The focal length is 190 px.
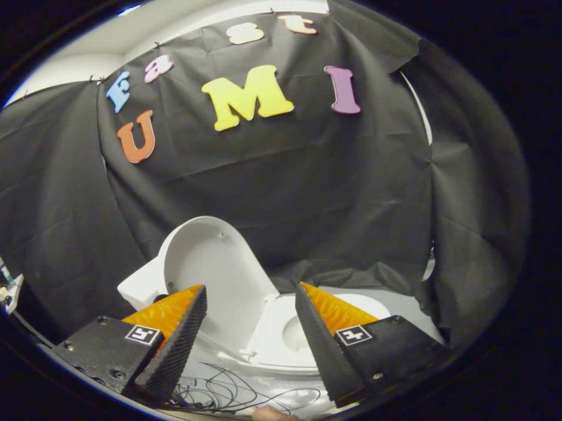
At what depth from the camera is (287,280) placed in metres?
1.136

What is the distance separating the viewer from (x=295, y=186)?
927 mm

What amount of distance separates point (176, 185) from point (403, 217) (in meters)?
1.286

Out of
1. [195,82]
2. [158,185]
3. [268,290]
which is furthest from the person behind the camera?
[158,185]

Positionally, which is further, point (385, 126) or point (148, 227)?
point (148, 227)

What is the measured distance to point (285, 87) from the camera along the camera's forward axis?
0.717 metres

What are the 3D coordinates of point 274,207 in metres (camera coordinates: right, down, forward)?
(-0.031, -0.019, 0.976)

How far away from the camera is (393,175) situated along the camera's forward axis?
32.42 inches

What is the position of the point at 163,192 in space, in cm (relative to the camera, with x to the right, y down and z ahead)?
(-69.6, -13.2, 96.9)

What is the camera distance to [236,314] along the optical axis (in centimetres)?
43.7

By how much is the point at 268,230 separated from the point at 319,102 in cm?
81.4

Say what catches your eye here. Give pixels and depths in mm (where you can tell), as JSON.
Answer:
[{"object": "small white toilet", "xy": [284, 345], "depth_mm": 386}, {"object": "tank", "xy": [140, 286]}]

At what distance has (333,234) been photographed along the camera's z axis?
101.6 cm

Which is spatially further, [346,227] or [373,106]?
[346,227]

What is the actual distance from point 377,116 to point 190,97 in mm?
978

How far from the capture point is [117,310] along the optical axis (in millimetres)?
731

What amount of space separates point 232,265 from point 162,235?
87.0cm

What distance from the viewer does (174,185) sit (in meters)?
0.952
